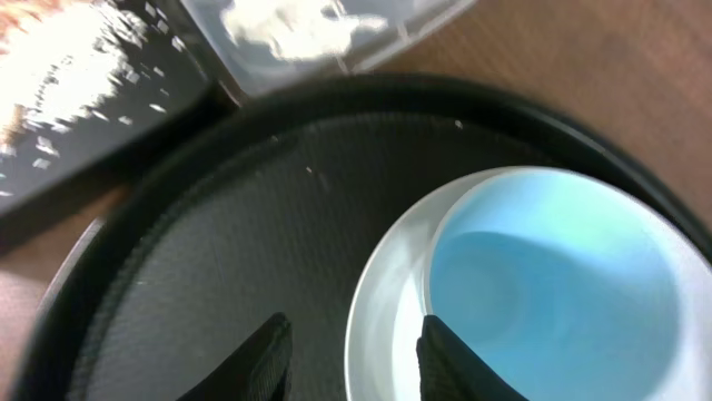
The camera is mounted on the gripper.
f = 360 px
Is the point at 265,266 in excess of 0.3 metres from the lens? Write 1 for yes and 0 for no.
0

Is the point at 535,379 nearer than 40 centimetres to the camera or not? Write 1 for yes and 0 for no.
1

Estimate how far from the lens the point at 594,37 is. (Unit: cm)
24.3 centimetres

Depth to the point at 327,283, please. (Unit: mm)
195 millimetres

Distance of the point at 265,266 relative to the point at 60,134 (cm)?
15.3 centimetres

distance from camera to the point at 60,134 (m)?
0.218 metres

